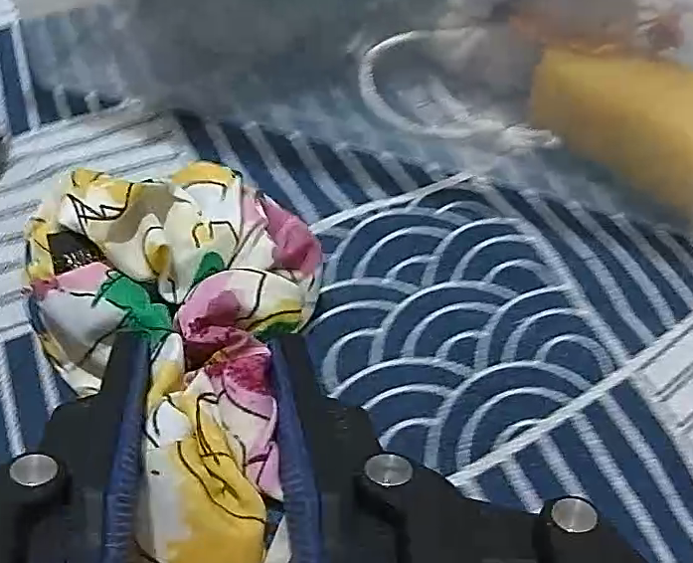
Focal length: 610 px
how far is point (8, 488) from point (633, 532) in real life
Measure in centimetres.
roughly 11.2 cm
Depth to point (156, 390), please. Measure in centimetres.
The depth is 10.4 cm.
Quick one: depth of point (609, 367)? Measure in centimetres.
13.0 cm.
What depth does the camera see point (8, 488) at? Measure in centimetres.
I'd say 6.8 cm.
Camera-to-point (642, 160) range? Measure in centimetres.
Somewhere near 13.8 cm.
